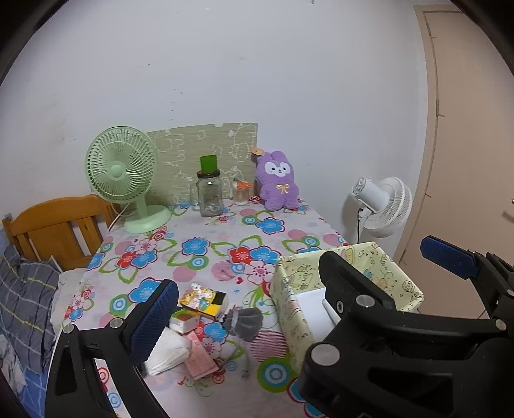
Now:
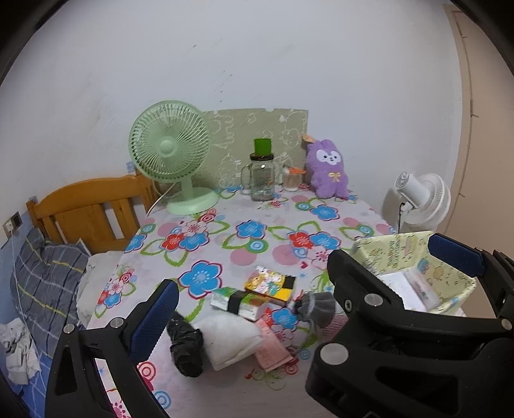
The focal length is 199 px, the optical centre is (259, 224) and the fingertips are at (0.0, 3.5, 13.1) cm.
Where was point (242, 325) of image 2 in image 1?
[172, 337]
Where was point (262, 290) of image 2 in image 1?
[193, 306]
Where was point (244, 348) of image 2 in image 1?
[170, 358]
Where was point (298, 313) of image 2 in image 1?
[225, 327]
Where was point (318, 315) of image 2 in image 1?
[242, 330]
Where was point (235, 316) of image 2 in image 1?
[168, 329]
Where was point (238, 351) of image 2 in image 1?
[167, 360]
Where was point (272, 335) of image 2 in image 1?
[201, 347]
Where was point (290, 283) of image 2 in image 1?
[220, 299]
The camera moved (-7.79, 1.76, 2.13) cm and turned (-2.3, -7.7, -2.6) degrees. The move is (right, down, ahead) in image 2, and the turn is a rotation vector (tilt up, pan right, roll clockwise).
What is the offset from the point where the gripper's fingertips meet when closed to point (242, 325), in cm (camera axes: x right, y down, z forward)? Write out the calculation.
Match in image 1: (172, 337)
Lens distortion: too large to triangulate
Depth by eye ≈ 22.7 cm
Right of the camera ≈ -2.1 cm
Down from the camera ≈ 12.6 cm
Offset = (right, down, depth) − fingertips = (-2.1, 12.6, 22.7) − (0.0, 3.5, 13.1) = (-2.1, 9.1, 9.6) cm
Would closing now pinch that exact spot? no
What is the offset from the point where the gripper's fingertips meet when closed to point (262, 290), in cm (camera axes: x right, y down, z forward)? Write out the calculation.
Match in image 1: (193, 306)
Lens distortion: too large to triangulate
Depth by eye ≈ 29.4 cm
Right of the camera ≈ 0.5 cm
Down from the camera ≈ 10.1 cm
Offset = (right, down, depth) − fingertips = (0.5, 10.1, 29.4) − (0.0, 3.5, 13.1) = (0.5, 6.6, 16.3) cm
Would closing now pinch that exact spot? no
